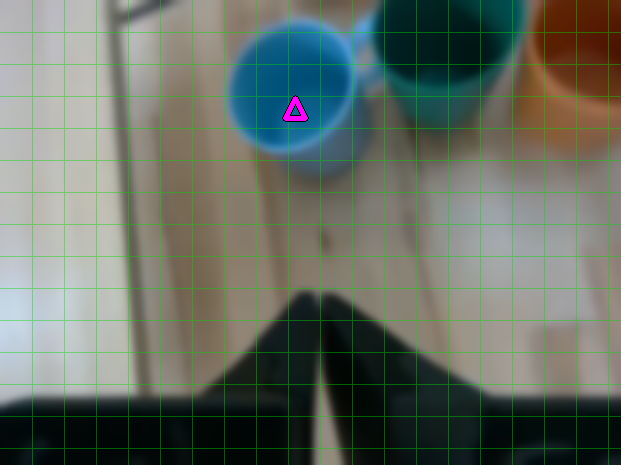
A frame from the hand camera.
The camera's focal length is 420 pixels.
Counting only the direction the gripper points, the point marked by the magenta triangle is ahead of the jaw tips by 0.254m.
